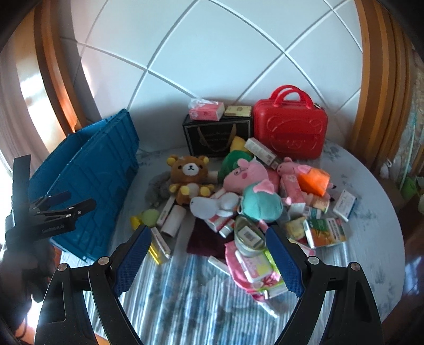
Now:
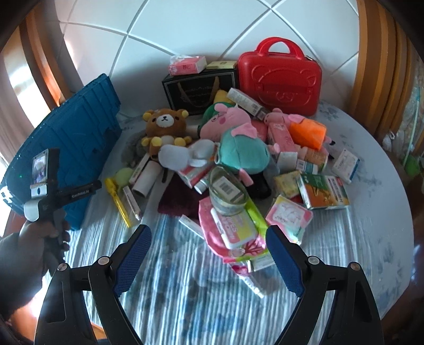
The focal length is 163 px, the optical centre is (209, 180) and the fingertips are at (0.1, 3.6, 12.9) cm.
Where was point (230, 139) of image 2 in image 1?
[252, 194]
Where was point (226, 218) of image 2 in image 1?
[248, 259]
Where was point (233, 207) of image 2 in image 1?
[255, 251]
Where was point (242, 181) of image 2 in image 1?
[260, 228]
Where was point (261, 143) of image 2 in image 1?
[277, 197]
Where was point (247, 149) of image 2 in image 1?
[266, 204]
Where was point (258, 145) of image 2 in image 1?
[275, 200]
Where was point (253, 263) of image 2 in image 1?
[269, 292]
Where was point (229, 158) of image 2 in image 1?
[251, 211]
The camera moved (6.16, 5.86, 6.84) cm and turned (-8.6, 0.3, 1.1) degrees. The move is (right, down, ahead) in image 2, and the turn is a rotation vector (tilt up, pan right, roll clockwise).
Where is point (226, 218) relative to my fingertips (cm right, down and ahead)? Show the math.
In image 1: (248, 259)
Lens distortion: too large to triangulate
Estimated depth ~ 30.6 cm
Right of the camera ~ 3.2 cm
Down from the camera ~ 7.3 cm
Offset = (right, down, depth) - fingertips = (3.2, 7.3, 30.6) - (0.1, 3.6, 12.9) = (3.1, 3.7, 17.7) cm
If I closed now, would that point be between the fingertips? no
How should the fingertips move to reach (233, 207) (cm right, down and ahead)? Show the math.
In image 1: (255, 251)
Lens distortion: too large to triangulate
Estimated depth ~ 28.1 cm
Right of the camera = (x - centre x) * depth / focal length = (233 - 209) * 28.1 / 163 = 4.1 cm
Down from the camera = (y - centre y) * depth / focal length = (207 - 180) * 28.1 / 163 = 4.7 cm
Offset = (right, down, depth) - fingertips = (4.1, 4.7, 28.1) - (0.1, 3.6, 12.9) = (4.0, 1.1, 15.2) cm
If I closed now, would that point be between the fingertips? no
